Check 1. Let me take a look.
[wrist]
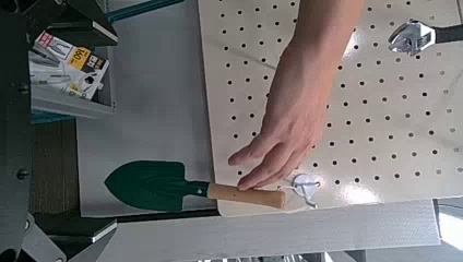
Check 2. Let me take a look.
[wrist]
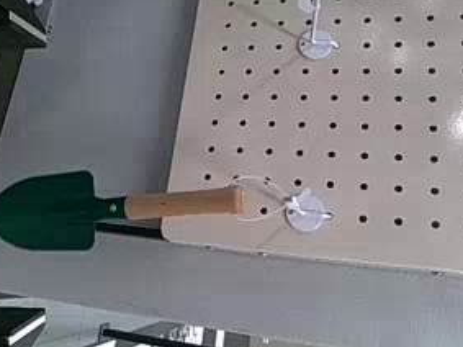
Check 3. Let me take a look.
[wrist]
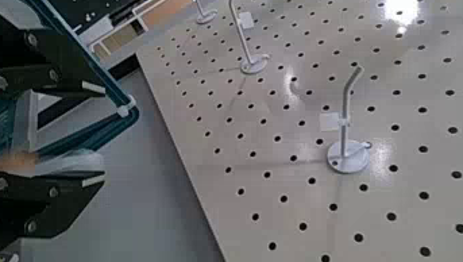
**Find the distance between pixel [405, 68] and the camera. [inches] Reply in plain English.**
Measured from the camera, pixel [405, 68] is 11.4 in away.

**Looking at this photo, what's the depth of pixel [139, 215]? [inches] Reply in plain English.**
The depth of pixel [139, 215] is 12.9 in.

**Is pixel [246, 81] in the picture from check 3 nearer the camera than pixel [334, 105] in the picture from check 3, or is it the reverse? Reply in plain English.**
For pixel [246, 81] in the picture from check 3 versus pixel [334, 105] in the picture from check 3, closer to the camera is pixel [334, 105] in the picture from check 3.

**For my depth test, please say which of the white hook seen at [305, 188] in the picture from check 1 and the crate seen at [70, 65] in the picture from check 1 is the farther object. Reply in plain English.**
Of the white hook seen at [305, 188] in the picture from check 1 and the crate seen at [70, 65] in the picture from check 1, the one farther from the camera is the white hook.

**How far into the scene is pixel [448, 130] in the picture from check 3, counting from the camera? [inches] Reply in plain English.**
Looking through the camera, pixel [448, 130] in the picture from check 3 is about 9.5 in away.

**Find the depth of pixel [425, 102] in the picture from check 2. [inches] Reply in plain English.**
The distance from the camera to pixel [425, 102] in the picture from check 2 is 13.0 in.

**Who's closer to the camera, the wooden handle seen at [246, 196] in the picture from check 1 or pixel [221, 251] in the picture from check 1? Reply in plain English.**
Of the wooden handle seen at [246, 196] in the picture from check 1 and pixel [221, 251] in the picture from check 1, the shallower in depth is the wooden handle seen at [246, 196] in the picture from check 1.

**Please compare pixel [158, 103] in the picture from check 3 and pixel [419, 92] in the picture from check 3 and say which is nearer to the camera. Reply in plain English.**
Comparing pixel [158, 103] in the picture from check 3 and pixel [419, 92] in the picture from check 3, the smaller distance from the camera belongs to pixel [419, 92] in the picture from check 3.

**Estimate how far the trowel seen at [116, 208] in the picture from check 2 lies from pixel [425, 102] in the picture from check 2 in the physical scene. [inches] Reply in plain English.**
Measured point to point, pixel [425, 102] in the picture from check 2 and the trowel seen at [116, 208] in the picture from check 2 are 11.3 in apart.

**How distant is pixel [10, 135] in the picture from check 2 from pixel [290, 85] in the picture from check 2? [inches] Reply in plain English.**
Pixel [290, 85] in the picture from check 2 and pixel [10, 135] in the picture from check 2 are 14.0 in apart.

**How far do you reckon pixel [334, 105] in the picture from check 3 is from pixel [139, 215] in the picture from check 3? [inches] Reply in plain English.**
The segment joining pixel [334, 105] in the picture from check 3 and pixel [139, 215] in the picture from check 3 has a length of 9.5 in.

